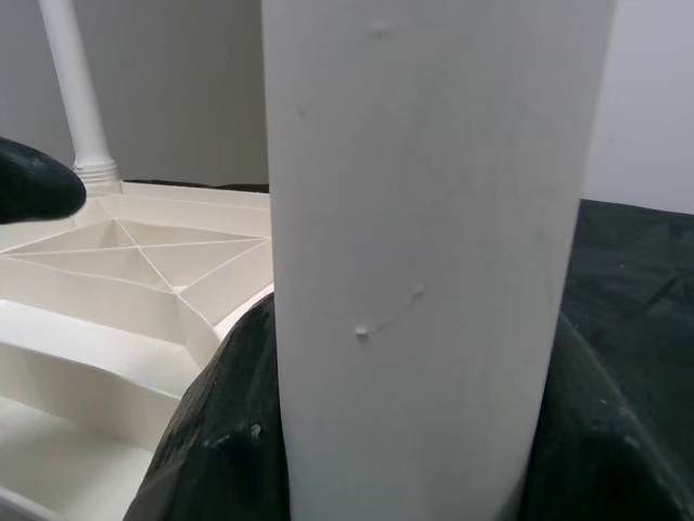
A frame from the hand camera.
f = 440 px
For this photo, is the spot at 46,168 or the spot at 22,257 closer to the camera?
Measured from the camera, the closer of the spot at 46,168 and the spot at 22,257 is the spot at 46,168.

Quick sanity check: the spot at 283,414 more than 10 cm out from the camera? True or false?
false

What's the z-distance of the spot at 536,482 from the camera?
In this image, the depth of the spot at 536,482 is roughly 5.8 cm.

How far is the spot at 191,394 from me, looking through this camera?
Along the camera's viewing axis, the spot at 191,394 is 6.3 cm out.

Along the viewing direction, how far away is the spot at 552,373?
The scene depth at the spot at 552,373 is 6.0 cm.

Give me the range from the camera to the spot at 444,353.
The spot at 444,353 sits 5.3 cm from the camera.

